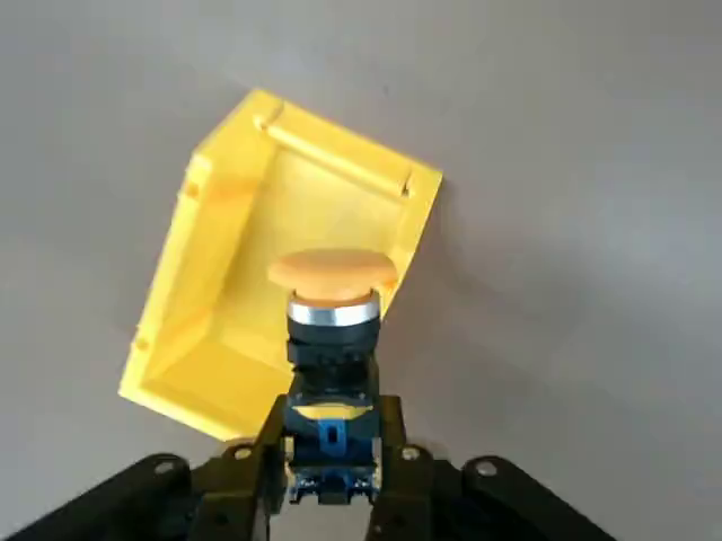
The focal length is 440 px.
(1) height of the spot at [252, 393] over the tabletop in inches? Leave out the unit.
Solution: 1.1
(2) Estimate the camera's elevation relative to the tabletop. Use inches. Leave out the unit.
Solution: 10.4
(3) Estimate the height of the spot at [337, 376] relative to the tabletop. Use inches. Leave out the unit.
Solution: 5.9
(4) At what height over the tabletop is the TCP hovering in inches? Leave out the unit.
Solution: 5.0
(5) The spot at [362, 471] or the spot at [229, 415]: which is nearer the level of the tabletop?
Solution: spot at [229, 415]
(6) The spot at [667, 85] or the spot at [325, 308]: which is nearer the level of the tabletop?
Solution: spot at [667, 85]
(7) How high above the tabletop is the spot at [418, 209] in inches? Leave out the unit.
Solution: 1.6
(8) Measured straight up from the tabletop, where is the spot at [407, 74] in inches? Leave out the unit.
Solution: 0.0
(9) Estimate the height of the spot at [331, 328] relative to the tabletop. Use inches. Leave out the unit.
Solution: 5.9
